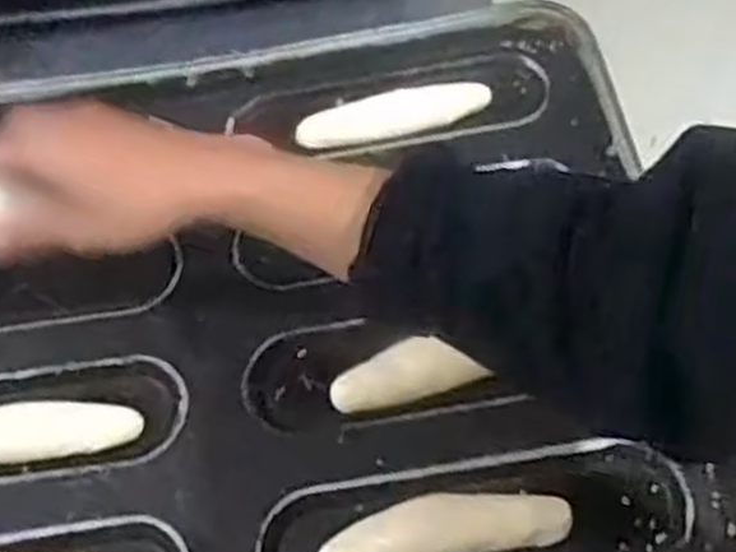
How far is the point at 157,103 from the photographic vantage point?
66.0cm

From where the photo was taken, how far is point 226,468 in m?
0.536

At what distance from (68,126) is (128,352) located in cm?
14.9

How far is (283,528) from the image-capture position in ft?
1.715

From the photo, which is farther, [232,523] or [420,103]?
[420,103]

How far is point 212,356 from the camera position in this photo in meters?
0.571

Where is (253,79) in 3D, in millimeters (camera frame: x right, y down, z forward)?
(-80, -136, 664)

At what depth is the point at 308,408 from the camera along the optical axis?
55.6cm

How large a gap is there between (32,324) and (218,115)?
0.185 metres

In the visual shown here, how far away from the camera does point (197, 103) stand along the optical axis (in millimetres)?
665

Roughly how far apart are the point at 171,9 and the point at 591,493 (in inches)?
20.47

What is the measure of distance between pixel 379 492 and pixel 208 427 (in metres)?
0.098

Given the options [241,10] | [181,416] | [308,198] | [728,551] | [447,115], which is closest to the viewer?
[308,198]

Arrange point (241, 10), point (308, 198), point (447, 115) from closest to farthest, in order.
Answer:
point (308, 198)
point (447, 115)
point (241, 10)

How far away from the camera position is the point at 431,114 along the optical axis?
2.092 feet

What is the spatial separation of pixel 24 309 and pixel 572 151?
1.141 feet

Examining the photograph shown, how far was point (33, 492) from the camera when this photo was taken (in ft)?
1.763

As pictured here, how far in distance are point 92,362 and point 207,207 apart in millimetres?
162

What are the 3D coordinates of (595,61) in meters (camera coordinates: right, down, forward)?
(0.149, -0.141, 0.636)

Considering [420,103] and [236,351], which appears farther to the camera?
[420,103]

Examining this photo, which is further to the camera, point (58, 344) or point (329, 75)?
point (329, 75)

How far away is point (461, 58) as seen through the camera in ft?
2.182

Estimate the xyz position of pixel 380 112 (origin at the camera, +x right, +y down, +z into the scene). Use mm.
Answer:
(8, -108, 637)
